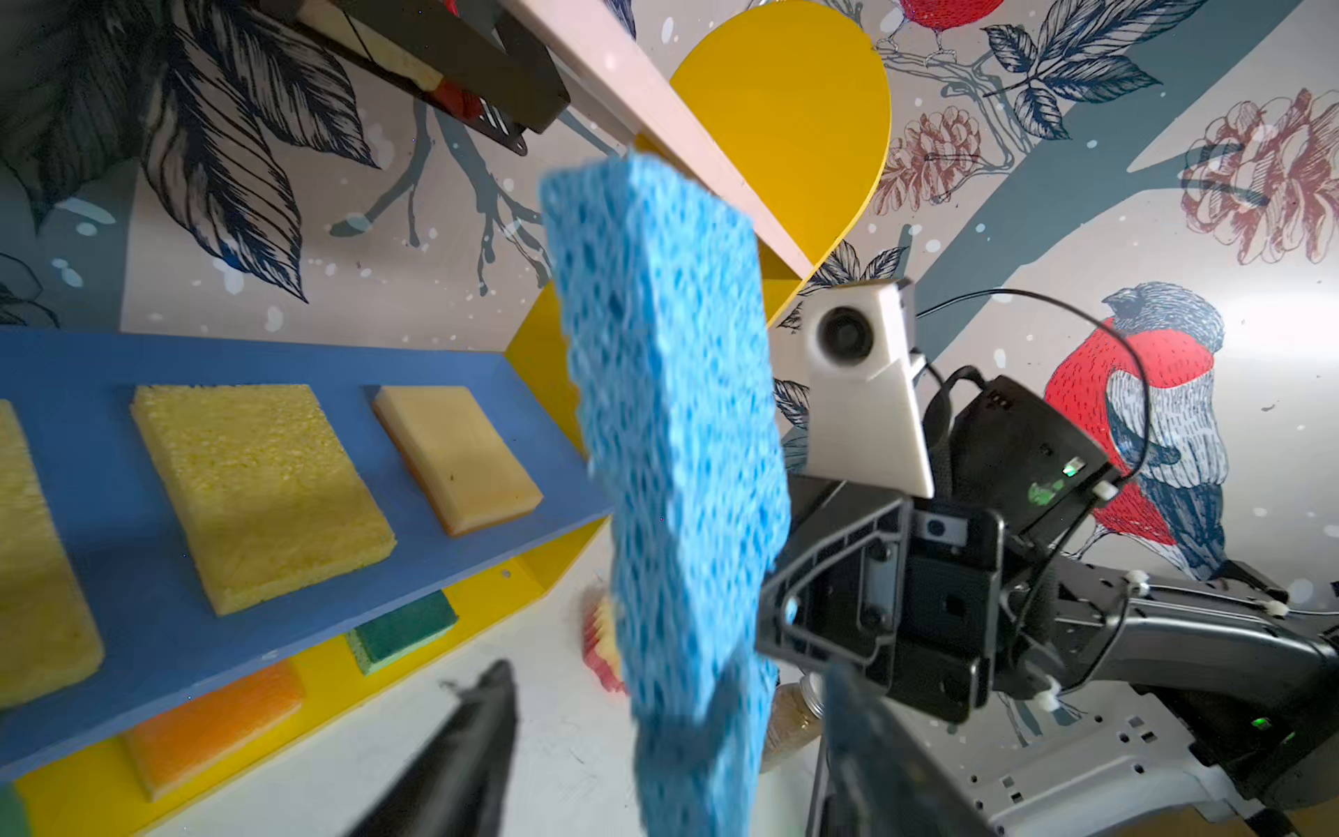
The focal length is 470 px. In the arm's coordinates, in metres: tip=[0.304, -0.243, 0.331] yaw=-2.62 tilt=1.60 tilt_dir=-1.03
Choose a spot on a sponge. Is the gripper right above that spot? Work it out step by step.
Sponge: at (673, 436)
Going straight down, the gripper lands at: (662, 680)
Gap right in the image ≈ -0.028 m (measured parallel to the ground, though from here the point appears right of the landing spot)
Gap up in the image ≈ -0.001 m
Image right, in the arm's axes = (cos(yaw), sin(yaw)) = (cos(-2.62), sin(-2.62)) = (-0.867, -0.498)
Image up, in the arm's axes = (-sin(yaw), cos(yaw)) = (0.498, -0.867)
Move = gap right × image right + gap up × image up = -0.028 × (-0.867, -0.498) + (-0.001) × (0.498, -0.867) = (0.024, 0.015) m
New position = tip + move = (0.304, -0.243) + (0.024, 0.015) = (0.328, -0.228) m
Distance to move = √(0.024² + 0.015²) = 0.028 m
Lined up (within 0.02 m)? 0.028 ≥ 0.02, so no
